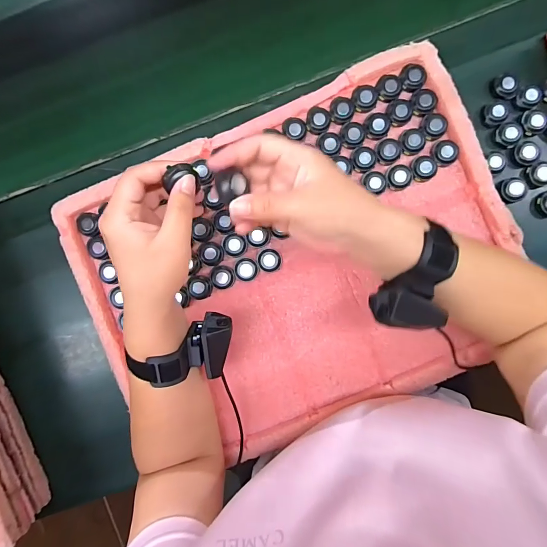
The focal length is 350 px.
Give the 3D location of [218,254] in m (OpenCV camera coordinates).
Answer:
(-0.066, -0.023, 0.421)

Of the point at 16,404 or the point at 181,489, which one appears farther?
the point at 16,404

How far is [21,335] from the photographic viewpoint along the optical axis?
0.46m

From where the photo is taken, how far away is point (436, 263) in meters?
0.28

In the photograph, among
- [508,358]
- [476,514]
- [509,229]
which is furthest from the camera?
[509,229]

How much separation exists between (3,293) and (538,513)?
58.3cm

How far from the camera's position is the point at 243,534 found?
27.5 cm

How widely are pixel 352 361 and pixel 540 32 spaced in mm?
466

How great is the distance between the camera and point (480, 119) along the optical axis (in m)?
0.43

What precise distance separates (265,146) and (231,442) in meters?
0.35

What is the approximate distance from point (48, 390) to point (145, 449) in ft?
0.68

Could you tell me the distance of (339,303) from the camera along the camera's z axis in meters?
0.43

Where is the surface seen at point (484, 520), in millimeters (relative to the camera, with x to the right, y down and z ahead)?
(134, 157, 222)

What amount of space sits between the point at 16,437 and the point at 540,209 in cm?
70.7

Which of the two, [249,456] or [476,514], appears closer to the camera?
[476,514]

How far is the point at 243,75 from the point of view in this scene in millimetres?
472

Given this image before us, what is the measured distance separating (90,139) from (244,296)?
310 millimetres

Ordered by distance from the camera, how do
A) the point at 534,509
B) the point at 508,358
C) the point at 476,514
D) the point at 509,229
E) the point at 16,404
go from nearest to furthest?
the point at 534,509
the point at 476,514
the point at 508,358
the point at 509,229
the point at 16,404

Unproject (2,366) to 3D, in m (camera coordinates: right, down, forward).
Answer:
(-0.356, 0.123, 0.456)

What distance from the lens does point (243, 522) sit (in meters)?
0.28

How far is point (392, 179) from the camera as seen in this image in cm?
41.3

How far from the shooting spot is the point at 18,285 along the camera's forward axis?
1.505 feet

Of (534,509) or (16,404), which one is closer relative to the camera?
(534,509)
